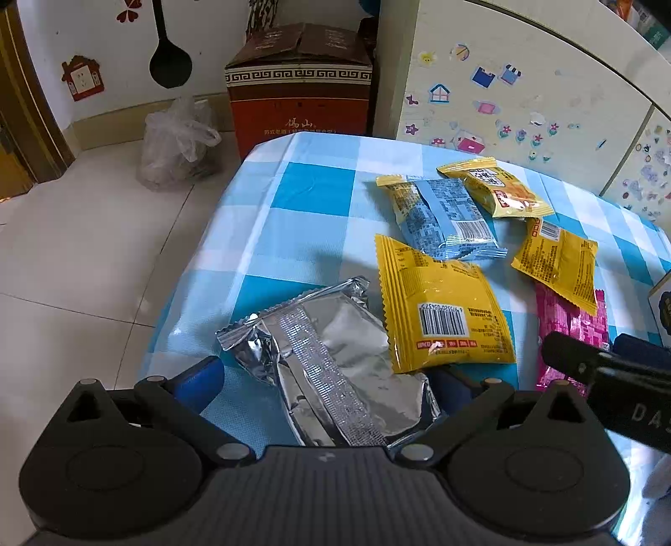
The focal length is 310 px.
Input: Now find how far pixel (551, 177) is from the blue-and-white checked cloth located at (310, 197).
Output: 257 millimeters
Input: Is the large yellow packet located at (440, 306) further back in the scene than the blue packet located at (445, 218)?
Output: No
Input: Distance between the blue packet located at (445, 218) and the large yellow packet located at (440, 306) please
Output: 77 millimeters
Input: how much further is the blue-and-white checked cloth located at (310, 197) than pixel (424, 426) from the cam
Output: 106 millimeters
